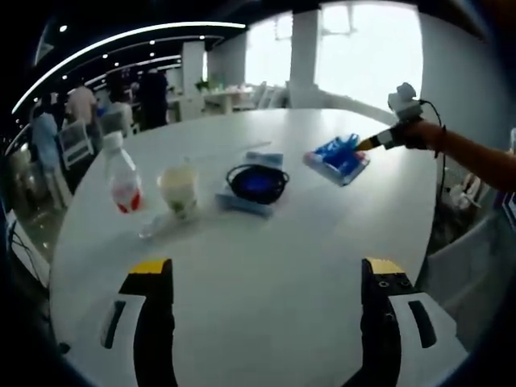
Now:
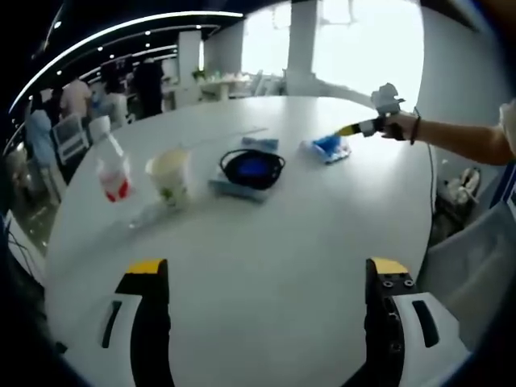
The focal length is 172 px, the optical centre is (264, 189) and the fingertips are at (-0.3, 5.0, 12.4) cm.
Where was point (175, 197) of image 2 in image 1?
[185, 211]
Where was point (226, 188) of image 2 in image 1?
[233, 202]
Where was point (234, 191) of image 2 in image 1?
[240, 205]
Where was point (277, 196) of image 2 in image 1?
[282, 209]
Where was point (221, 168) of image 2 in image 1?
[227, 182]
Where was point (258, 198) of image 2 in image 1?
[263, 212]
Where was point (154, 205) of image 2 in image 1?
[164, 217]
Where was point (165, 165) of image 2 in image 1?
[176, 181]
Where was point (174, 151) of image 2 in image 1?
[184, 167]
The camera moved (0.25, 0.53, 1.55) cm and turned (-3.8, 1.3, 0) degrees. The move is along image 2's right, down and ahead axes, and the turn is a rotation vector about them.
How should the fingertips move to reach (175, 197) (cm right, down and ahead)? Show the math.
Match in image 1: (185, 211)
Lens distortion: small
Without the rotation = (185, 211) rotated by (3.8, -1.3, 0) degrees = (181, 200)
Parallax in x = 181 - 175 = 6 px, too small to triangulate
Depth by eye ≈ 23.2 cm
Right of the camera ≈ -13.4 cm
Down from the camera ≈ 1.3 cm
Offset = (right, down, depth) - fingertips = (-13.4, 1.3, 23.2) - (-0.3, 5.0, 12.4) = (-13.1, -3.7, 10.8) cm
Between the fingers? no
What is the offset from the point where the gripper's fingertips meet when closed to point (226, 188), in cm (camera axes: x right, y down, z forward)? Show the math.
Match in image 1: (233, 202)
Lens distortion: small
Without the rotation = (233, 202) rotated by (3.8, -1.3, 0) degrees = (229, 191)
Parallax in x = 229 - 226 = 3 px, too small to triangulate
Depth by eye ≈ 27.9 cm
Right of the camera = (x - centre x) * depth / focal length = (226 - 264) * 27.9 / 172 = -6.2 cm
Down from the camera = (y - centre y) * depth / focal length = (188 - 189) * 27.9 / 172 = -0.2 cm
Offset = (right, down, depth) - fingertips = (-6.2, -0.2, 27.9) - (-0.3, 5.0, 12.4) = (-5.9, -5.2, 15.5) cm
Between the fingers? no
